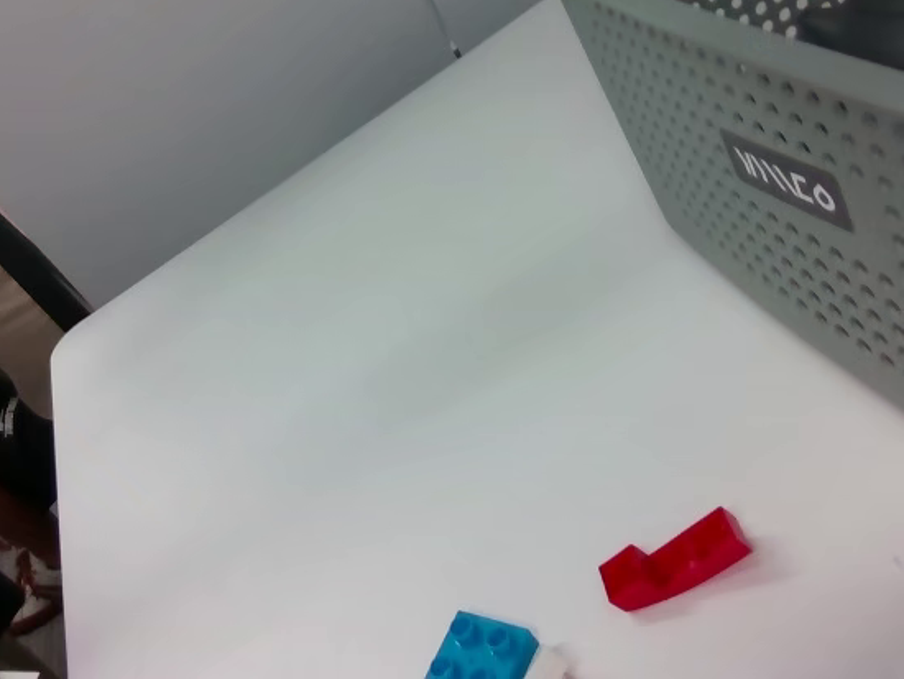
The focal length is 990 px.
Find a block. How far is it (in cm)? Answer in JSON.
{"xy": [482, 646], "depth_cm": 35.2}
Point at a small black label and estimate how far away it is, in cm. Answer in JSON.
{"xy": [811, 189], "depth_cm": 29.6}
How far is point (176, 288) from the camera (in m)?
0.699
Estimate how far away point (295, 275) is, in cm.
63.0
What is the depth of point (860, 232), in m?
0.285
